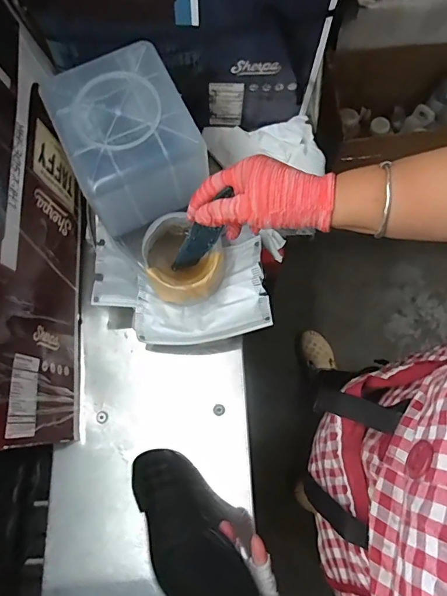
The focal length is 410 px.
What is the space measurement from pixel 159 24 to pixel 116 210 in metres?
0.212

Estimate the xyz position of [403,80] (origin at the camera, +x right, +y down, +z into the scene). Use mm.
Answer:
(519, -627, 1193)

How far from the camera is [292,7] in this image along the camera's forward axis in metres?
0.434

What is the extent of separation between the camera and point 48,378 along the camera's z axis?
0.468m

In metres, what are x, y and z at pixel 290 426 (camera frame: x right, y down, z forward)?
(0.188, 0.359, 1.156)

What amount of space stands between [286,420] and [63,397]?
2.606ft

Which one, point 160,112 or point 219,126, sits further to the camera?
point 219,126

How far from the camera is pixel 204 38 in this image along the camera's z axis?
0.468m

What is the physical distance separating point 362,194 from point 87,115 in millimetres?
278

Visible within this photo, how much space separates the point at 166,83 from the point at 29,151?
0.175m

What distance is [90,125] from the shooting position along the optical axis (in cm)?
41.2

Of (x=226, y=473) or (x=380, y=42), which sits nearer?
(x=226, y=473)

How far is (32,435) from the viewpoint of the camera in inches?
16.70

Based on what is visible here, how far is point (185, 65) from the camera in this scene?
0.499 metres

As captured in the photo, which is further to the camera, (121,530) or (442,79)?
(442,79)

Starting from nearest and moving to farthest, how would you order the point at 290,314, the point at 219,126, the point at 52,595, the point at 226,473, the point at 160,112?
1. the point at 160,112
2. the point at 52,595
3. the point at 219,126
4. the point at 226,473
5. the point at 290,314

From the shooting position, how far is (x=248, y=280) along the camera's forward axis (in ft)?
1.664

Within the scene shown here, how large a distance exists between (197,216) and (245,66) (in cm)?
23.8

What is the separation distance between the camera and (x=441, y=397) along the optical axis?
10.20 inches

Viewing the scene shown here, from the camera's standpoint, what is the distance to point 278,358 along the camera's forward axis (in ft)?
4.128

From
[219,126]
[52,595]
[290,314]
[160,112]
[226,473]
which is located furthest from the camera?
[290,314]

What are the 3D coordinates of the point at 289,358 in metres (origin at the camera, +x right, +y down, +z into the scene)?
(0.202, 0.184, 1.264)

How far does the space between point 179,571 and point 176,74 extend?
1.784 feet
